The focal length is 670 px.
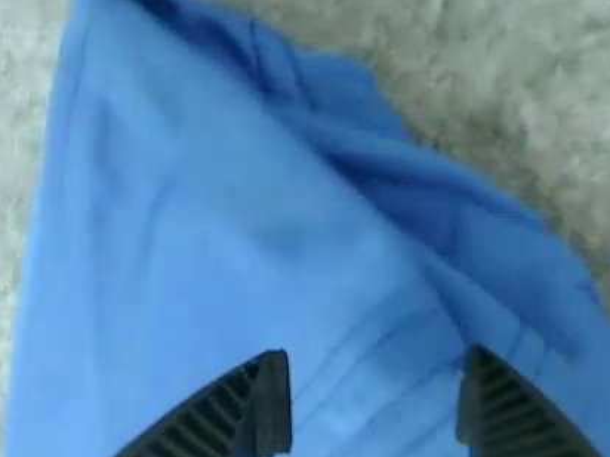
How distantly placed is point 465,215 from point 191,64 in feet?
0.239

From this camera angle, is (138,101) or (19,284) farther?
(19,284)

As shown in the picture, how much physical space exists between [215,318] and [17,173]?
6.4 centimetres

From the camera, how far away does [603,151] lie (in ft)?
0.547

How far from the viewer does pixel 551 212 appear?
0.172m

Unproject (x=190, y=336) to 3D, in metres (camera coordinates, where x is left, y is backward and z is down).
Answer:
(0.030, -0.177, 0.029)

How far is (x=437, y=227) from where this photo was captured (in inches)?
6.22

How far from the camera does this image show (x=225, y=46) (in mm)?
163

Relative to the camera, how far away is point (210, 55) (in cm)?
16.1

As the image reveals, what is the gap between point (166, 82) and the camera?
160 millimetres

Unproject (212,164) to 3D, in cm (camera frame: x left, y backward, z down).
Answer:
(2.2, -16.3, -1.5)

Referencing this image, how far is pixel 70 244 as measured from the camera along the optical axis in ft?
0.594

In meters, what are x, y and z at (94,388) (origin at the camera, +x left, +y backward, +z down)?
(0.061, -0.193, 0.046)

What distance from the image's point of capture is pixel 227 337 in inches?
6.81

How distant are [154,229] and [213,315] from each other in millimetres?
27

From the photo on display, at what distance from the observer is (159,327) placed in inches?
7.09

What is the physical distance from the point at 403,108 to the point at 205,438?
0.319 ft

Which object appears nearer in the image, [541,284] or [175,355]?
[541,284]

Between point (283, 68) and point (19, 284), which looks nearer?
point (283, 68)

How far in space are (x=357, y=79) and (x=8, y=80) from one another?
8.7 cm
